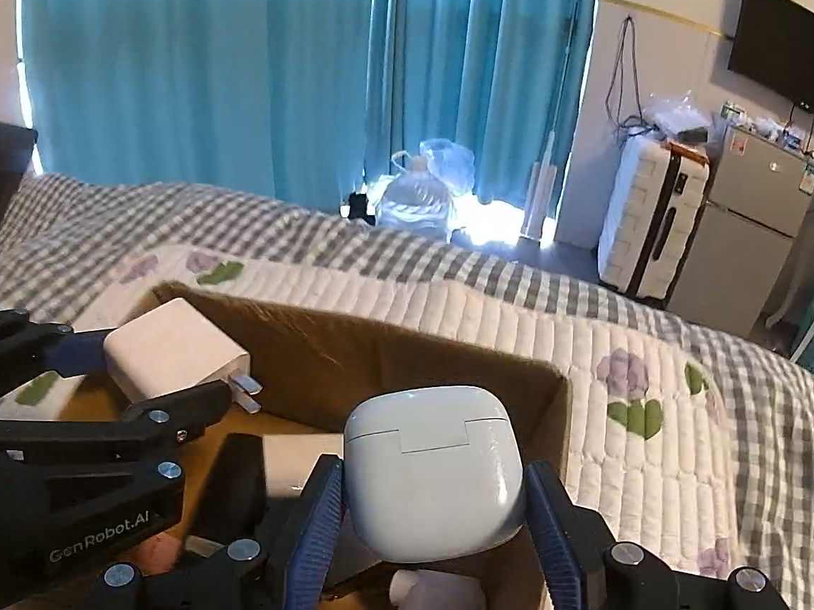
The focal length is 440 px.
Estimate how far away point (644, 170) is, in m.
1.257
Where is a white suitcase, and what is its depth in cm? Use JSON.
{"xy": [650, 218], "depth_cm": 134.8}
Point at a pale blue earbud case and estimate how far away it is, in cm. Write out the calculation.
Position in the image: (437, 474)
Opposite edges: (344, 485), (521, 463)
Span in pixels = √((521 − 344)² + (485 − 463)²) = 178 px
Physical span ≈ 4.6 cm
Distance from the camera = focal length × physical span / span in pixels = 440 × 4.6 / 178 = 11.4 cm
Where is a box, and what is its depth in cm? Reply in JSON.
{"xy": [409, 346], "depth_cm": 19.4}
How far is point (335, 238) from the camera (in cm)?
41.2
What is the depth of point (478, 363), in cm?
19.0
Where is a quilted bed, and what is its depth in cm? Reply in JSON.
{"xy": [686, 445], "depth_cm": 27.3}
